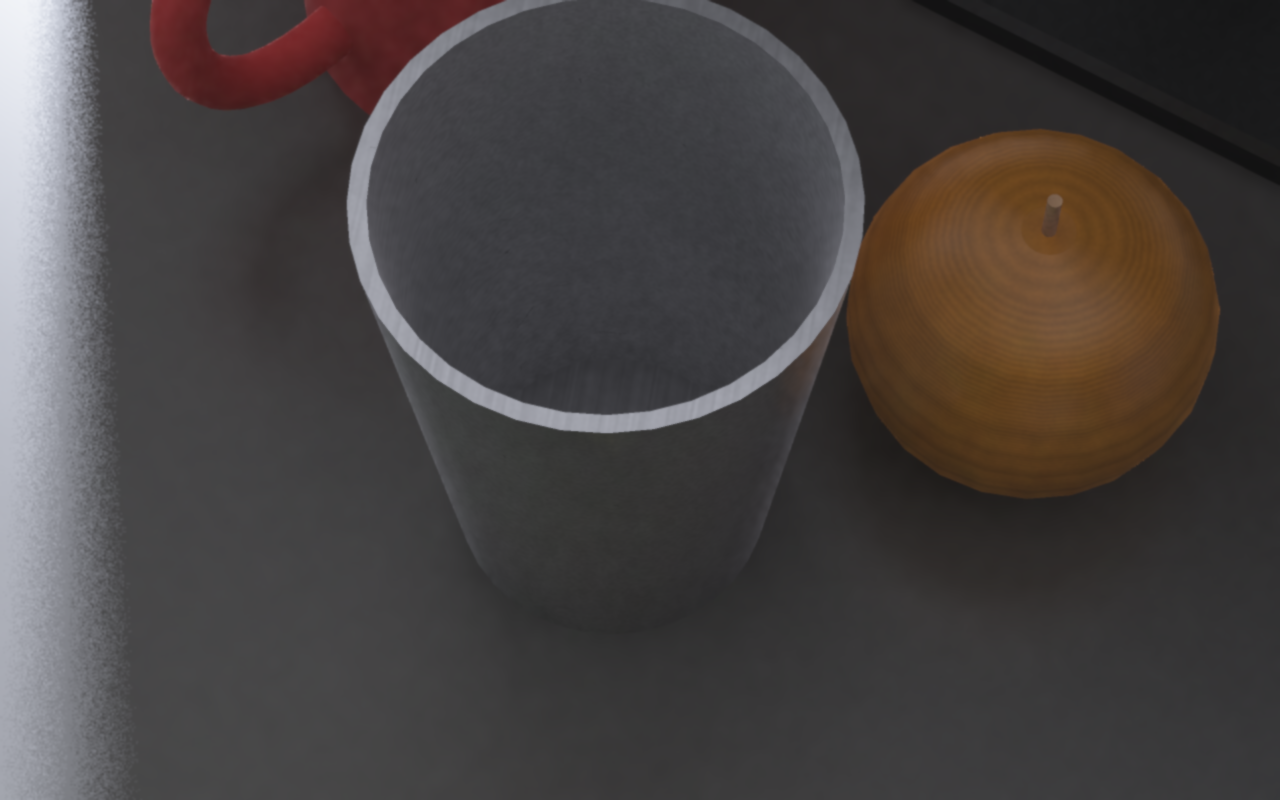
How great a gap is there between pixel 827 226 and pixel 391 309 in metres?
0.072

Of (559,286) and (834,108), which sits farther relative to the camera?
(559,286)

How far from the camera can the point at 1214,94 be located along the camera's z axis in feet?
2.185

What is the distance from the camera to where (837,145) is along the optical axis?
55.0 cm

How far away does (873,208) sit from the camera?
0.667 m

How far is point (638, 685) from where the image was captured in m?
0.624

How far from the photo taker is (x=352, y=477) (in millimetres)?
642

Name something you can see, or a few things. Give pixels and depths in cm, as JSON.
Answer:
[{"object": "cup", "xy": [607, 288], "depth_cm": 62.9}]

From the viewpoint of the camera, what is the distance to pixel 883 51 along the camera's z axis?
682 millimetres

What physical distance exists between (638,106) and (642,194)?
0.024 m

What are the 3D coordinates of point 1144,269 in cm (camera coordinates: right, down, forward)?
(8.5, -2.2, 59.7)

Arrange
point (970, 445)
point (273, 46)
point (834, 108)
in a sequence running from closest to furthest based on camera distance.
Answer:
point (834, 108) → point (970, 445) → point (273, 46)

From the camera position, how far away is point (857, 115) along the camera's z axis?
676mm

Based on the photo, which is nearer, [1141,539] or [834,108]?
[834,108]

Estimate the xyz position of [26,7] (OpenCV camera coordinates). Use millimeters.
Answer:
(-119, -76, 687)

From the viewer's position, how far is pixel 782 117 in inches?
22.26

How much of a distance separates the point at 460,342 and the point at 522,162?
0.126 feet

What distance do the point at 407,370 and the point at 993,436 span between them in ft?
0.362
